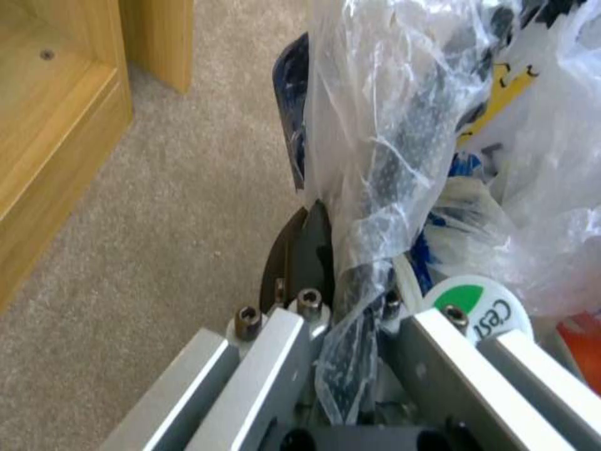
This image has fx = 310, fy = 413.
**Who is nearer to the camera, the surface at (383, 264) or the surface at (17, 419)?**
Looks like the surface at (383, 264).

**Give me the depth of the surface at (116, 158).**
Estimated at 44.0 centimeters.

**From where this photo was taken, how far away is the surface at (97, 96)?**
I'd estimate 36.7 centimeters.

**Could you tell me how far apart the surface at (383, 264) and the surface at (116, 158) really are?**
Roughly 45.6 centimeters in a straight line.

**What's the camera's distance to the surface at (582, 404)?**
Depth: 6.6 centimeters.

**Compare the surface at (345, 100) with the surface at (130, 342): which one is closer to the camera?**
Should be the surface at (345, 100).

